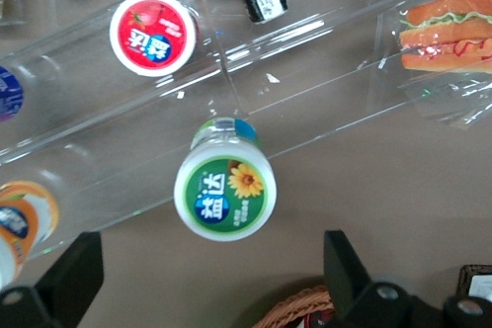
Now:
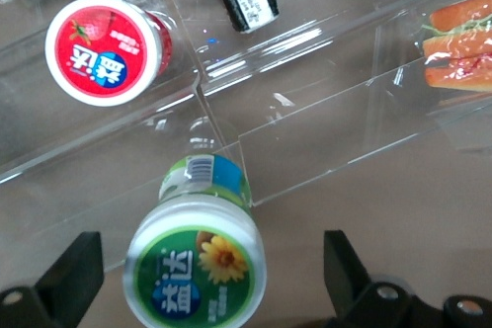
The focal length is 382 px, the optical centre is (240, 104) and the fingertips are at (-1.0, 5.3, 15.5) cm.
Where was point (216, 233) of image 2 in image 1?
[241, 162]
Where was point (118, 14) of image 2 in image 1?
[166, 6]
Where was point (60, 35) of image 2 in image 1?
[122, 21]
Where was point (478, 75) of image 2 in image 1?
[438, 59]
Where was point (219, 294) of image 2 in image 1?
[242, 206]
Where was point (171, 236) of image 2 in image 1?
[210, 163]
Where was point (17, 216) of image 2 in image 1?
[78, 164]
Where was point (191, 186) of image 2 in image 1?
[219, 135]
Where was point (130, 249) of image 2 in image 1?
[180, 173]
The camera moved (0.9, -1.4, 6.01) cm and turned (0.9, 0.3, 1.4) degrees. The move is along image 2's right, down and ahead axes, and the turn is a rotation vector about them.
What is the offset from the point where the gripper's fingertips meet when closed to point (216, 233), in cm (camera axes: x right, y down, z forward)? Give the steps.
Same point in image 1: (241, 162)
Lens distortion: small
With the camera's turn undone = (241, 162) rotated by (-0.9, -0.3, -1.4) degrees = (240, 168)
Parallax in y = 168 - 233 = -65 px
Pixels from centre = 168 - 104 = 64 px
Depth = (focal length · move down - pixels from centre · move ahead) / parallax = (382 · (-1.4) - 64 · 6.01) / (-65) = (-534.8 - 384.64) / (-65) = -919.44 / (-65) = 14.1 cm
Right of the camera = (x - centre x) · depth / focal length = (216 - 240) · 14.1 / 382 = -0.9 cm
Down from the camera = (y - centre y) · depth / focal length = (233 - 104) · 14.1 / 382 = 4.8 cm
Offset = (right, down, depth) - fingertips = (-0.9, 4.8, 14.1) - (-1.0, 5.3, 15.5) = (0.1, -0.5, -1.4) cm
Would closing now pinch that exact spot? yes
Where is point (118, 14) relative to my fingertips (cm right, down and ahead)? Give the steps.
Same point in image 1: (166, 6)
Lens distortion: small
With the camera's turn undone = (166, 6) rotated by (-0.9, -0.3, -1.4) degrees = (162, 14)
Parallax in x = 162 - 118 = 44 px
Pixels from centre = 162 - 240 = -78 px
Depth = (focal length · move right - pixels from centre · move ahead) / parallax = (382 · 0.9 - (-78) · 6.01) / 44 = (343.8 - (-468.78)) / 44 = 812.58 / 44 = 18.5 cm
Right of the camera = (x - centre x) · depth / focal length = (118 - 240) · 18.5 / 382 = -5.9 cm
Down from the camera = (y - centre y) · depth / focal length = (14 - 104) · 18.5 / 382 = -4.4 cm
Offset = (right, down, depth) - fingertips = (-5.9, -4.4, 18.5) - (-1.0, 5.3, 15.5) = (-4.9, -9.7, 3.0) cm
Would closing now pinch that exact spot? no
